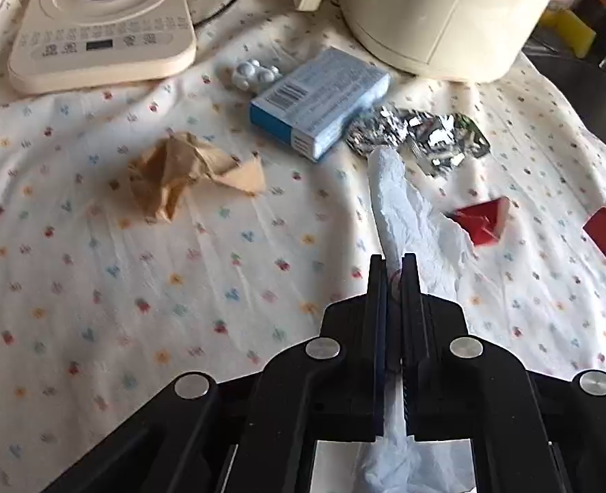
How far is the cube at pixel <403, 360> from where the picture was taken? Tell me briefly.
I don't see any cube in this image.

Check whether the distance from the camera to pixel <571, 161> is below 9 inches.
no

Find a blue box. Give the pixel, then the depth in inches.
<318, 103>, 12 inches

Estimate how far from the lens pixel <328, 301> is. Tell me briefly.
Pixel <328, 301> lies at roughly 10 inches from the camera.

Where in the image can you see a small red scrap?
<481, 223>

